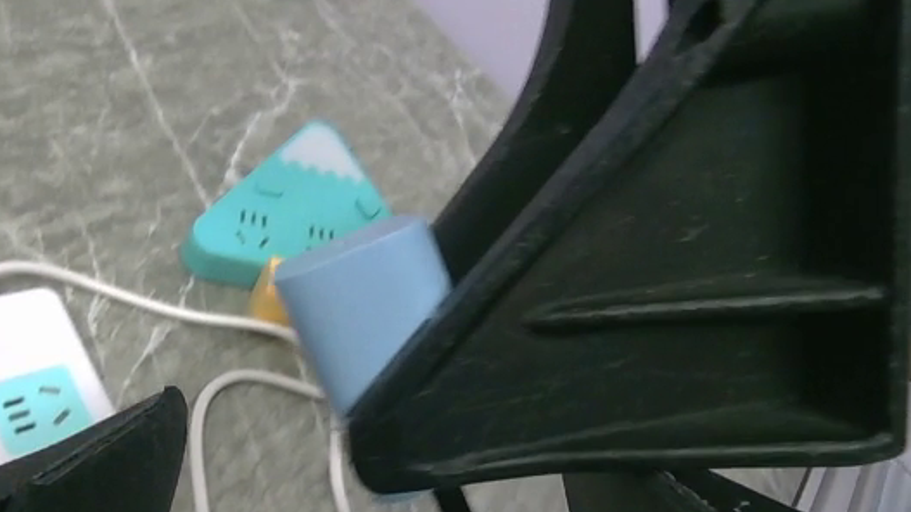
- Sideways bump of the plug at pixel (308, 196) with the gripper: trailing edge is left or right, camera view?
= right
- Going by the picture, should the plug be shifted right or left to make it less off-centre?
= right
